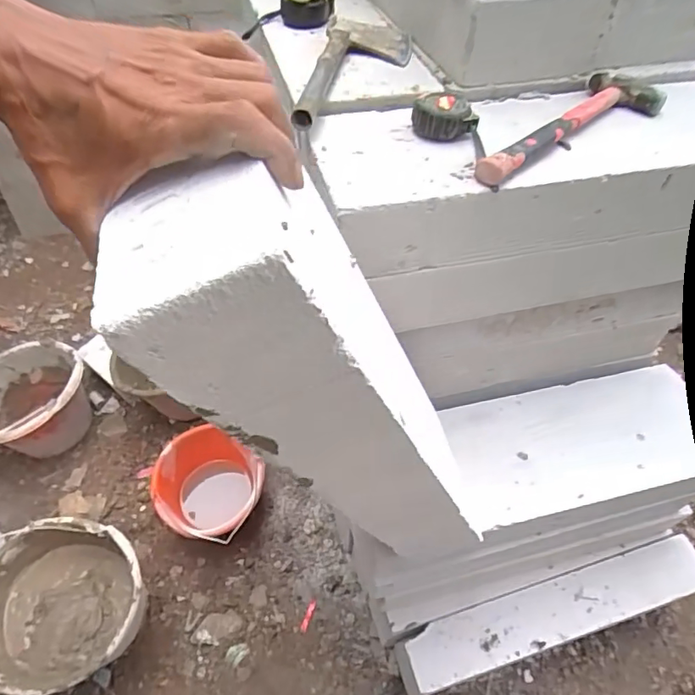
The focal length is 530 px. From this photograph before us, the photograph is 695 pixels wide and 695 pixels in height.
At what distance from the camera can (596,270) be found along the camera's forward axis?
648 mm

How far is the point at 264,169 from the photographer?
0.842 feet

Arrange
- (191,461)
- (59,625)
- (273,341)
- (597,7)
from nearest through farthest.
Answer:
1. (273,341)
2. (597,7)
3. (59,625)
4. (191,461)

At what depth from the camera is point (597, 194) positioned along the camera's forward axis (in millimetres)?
561

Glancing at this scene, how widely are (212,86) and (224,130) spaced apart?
0.110ft

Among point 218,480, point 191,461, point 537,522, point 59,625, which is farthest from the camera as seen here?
point 218,480

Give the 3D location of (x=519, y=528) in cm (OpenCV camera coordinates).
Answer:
(23.7, 24.9, 72.8)

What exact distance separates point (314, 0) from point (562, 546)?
0.89m

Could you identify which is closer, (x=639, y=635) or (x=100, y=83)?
(x=100, y=83)

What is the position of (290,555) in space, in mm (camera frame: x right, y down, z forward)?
(-120, 437, 1110)

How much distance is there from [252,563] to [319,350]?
37.58 inches

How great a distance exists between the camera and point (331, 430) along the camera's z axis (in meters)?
0.35

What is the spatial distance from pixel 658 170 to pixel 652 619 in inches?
34.71

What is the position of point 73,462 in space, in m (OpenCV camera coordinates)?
(-0.639, 0.268, 1.232)

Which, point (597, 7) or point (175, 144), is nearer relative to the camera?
point (175, 144)

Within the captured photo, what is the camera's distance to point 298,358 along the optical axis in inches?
10.99

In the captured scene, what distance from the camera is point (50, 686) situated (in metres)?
0.83

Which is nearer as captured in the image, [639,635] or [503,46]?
[503,46]

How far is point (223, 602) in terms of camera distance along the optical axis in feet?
3.46

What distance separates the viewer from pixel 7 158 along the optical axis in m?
1.50

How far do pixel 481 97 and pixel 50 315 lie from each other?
1.36 m

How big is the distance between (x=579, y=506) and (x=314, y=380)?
22.56 inches

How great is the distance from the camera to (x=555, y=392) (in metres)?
0.81
